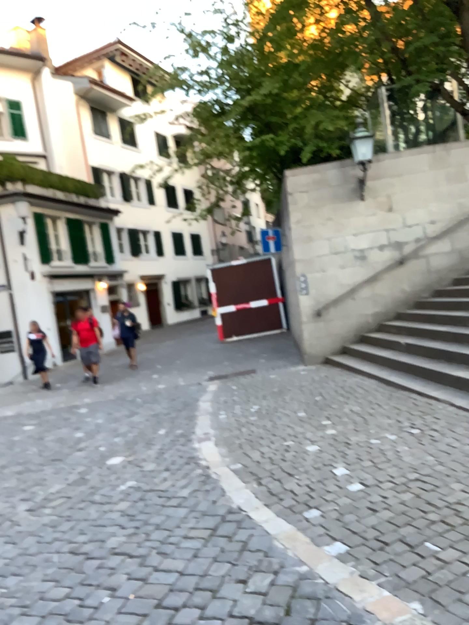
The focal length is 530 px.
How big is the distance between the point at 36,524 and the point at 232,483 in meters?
1.43

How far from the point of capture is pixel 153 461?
4.90m

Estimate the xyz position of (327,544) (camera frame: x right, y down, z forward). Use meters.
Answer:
(0.51, 1.30, 2.86)

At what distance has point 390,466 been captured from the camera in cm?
381

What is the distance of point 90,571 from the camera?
9.70 ft

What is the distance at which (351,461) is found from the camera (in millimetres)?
4035

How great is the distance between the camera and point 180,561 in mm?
2908

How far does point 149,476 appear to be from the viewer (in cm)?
451

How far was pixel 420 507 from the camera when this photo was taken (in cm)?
310

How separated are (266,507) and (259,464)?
901 mm

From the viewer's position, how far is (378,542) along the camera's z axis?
2.79 meters

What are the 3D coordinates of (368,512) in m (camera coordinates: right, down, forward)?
(0.81, 1.24, 3.15)

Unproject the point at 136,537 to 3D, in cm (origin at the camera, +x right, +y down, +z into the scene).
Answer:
(-61, 146, 331)

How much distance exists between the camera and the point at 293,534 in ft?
9.97
